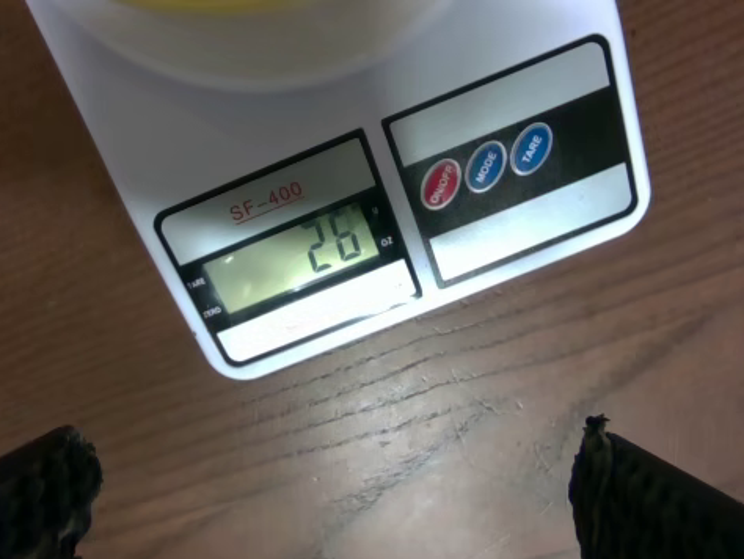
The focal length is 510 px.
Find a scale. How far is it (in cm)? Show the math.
Position in the image: (360, 186)
Endpoints: (118, 189), (649, 189)
Size in pixels = 649 - 118 = 531 px
True size ≈ 16.1 cm
Distance from the camera = focal length * true size / size in pixels = 510 * 16.1 / 531 = 15.5 cm
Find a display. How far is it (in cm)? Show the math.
Position in the image: (273, 267)
Endpoints: (217, 291), (369, 227)
Size in pixels = sqrt((369 - 217)^2 + (291 - 227)^2) = 165 px
True size ≈ 5.1 cm
Distance from the camera = focal length * true size / size in pixels = 510 * 5.1 / 165 = 15.8 cm
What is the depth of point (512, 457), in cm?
19.5
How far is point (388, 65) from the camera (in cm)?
14.2
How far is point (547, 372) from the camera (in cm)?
18.8
